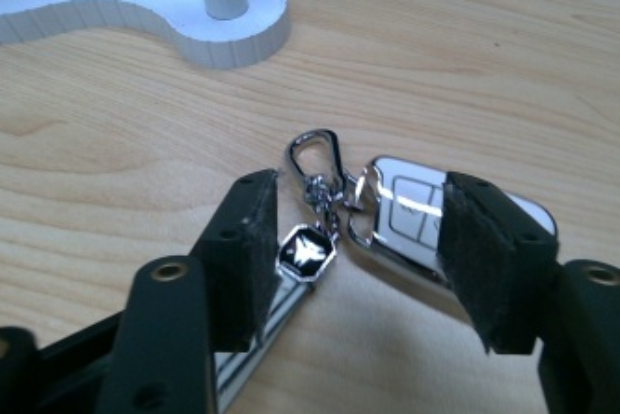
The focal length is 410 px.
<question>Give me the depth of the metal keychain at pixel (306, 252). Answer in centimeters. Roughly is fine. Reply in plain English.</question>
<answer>The range from the camera to the metal keychain at pixel (306, 252) is 13 cm.</answer>
